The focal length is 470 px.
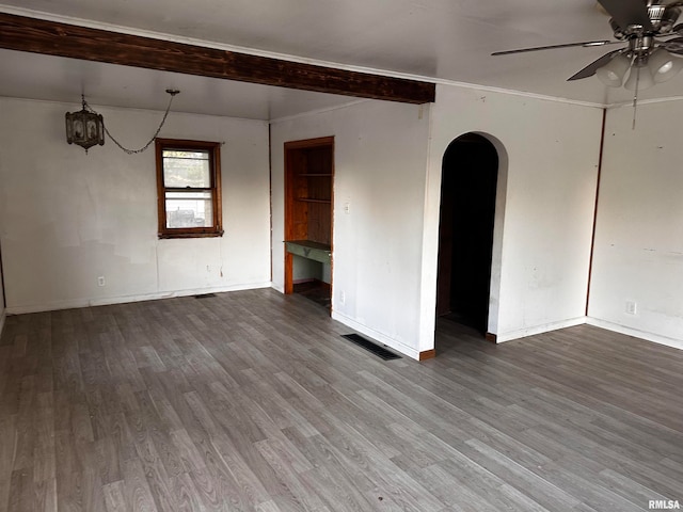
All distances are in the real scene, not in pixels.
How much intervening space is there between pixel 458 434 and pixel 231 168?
4835 millimetres

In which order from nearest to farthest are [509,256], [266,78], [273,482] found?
1. [273,482]
2. [266,78]
3. [509,256]

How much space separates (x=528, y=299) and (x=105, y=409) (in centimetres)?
398

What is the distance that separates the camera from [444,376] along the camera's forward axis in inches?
155

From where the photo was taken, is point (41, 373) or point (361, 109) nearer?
point (41, 373)

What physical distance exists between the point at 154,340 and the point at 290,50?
10.2ft

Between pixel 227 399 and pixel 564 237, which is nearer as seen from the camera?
pixel 227 399

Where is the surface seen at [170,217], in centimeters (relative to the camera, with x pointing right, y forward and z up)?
(-232, 633, 53)

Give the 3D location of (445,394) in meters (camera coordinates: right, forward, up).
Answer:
(0.80, 3.59, -1.06)

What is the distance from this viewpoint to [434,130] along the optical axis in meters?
3.97

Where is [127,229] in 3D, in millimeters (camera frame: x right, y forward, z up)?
(-2724, 5953, 333)

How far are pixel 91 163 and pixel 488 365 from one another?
5.05m

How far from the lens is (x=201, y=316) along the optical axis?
5520mm

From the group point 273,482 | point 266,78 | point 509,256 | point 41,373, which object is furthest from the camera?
point 509,256

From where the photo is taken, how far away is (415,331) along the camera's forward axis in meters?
4.28

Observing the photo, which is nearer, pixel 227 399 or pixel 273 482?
pixel 273 482

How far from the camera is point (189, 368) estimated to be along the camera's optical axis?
398cm

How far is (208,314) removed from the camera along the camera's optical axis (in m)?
5.61

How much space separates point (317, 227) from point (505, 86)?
130 inches

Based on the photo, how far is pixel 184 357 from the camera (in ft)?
13.8

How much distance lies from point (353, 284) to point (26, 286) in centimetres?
385

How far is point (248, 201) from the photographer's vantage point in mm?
6742

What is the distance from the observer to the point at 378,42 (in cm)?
287
